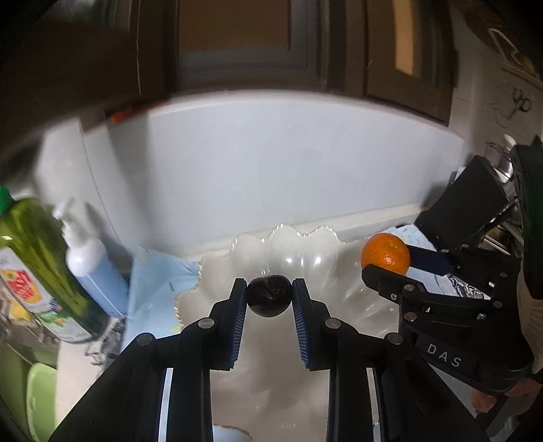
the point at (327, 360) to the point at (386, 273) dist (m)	0.088
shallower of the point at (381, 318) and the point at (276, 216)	point at (381, 318)
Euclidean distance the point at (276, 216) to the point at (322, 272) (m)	0.105
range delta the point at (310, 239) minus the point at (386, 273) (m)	0.174
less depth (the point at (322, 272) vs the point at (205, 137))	point at (205, 137)
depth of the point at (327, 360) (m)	0.061
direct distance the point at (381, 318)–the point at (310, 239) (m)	0.151
